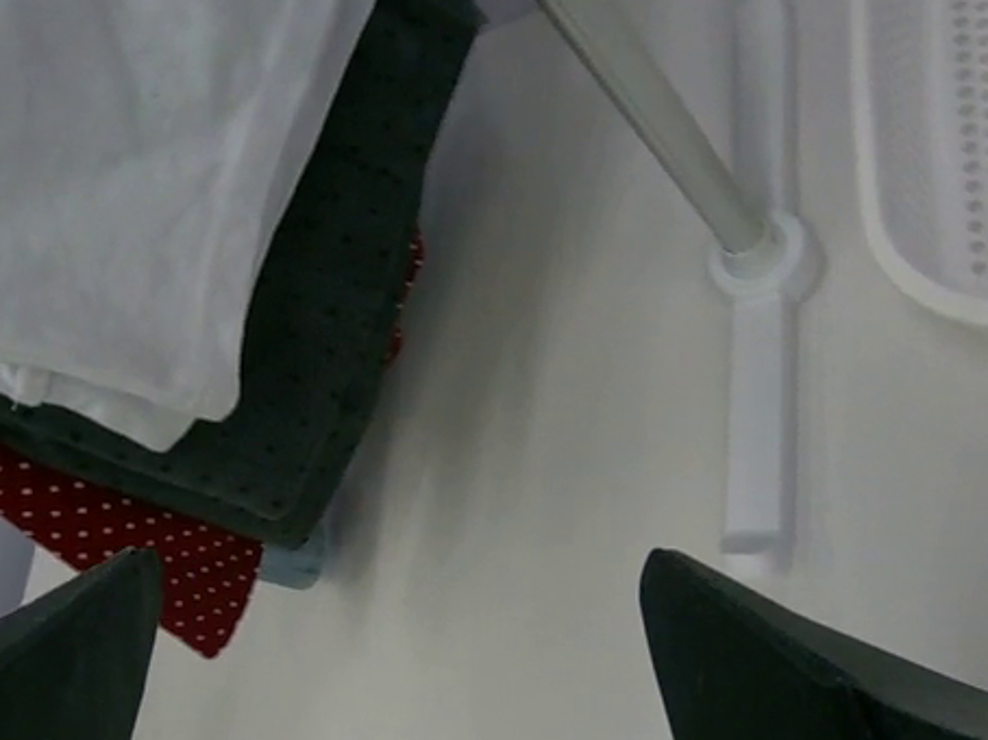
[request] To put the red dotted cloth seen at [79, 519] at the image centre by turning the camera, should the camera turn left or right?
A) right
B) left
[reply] B)
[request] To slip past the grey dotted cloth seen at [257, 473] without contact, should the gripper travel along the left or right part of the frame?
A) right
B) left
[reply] A)
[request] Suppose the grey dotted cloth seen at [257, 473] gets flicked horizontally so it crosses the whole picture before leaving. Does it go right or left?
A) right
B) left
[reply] A)
